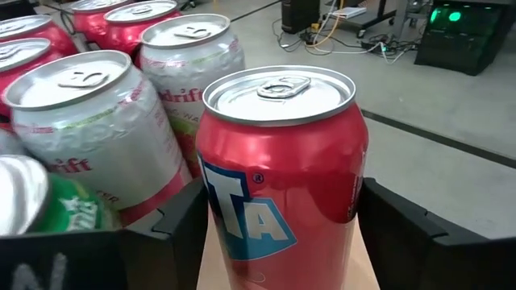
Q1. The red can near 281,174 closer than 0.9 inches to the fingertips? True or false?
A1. false

